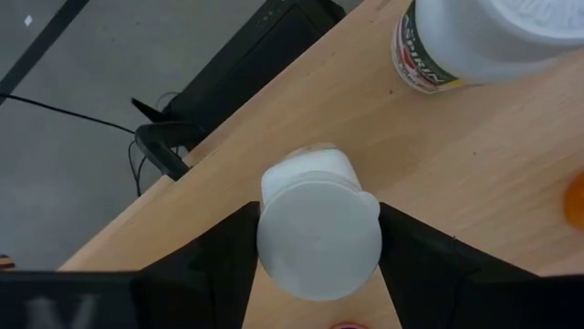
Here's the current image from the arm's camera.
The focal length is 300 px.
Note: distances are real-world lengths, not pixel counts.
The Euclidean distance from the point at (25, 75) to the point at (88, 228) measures 75.3 centimeters.
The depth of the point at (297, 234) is 8.9 centimeters.
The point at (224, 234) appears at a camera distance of 7.7 centimeters.
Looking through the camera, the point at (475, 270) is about 6.1 centimeters away.
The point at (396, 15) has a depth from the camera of 14.8 centimeters.
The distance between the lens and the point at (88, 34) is 124.0 centimeters.
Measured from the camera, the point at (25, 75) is 133.7 centimeters away.
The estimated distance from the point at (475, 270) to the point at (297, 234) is 4.6 centimeters.
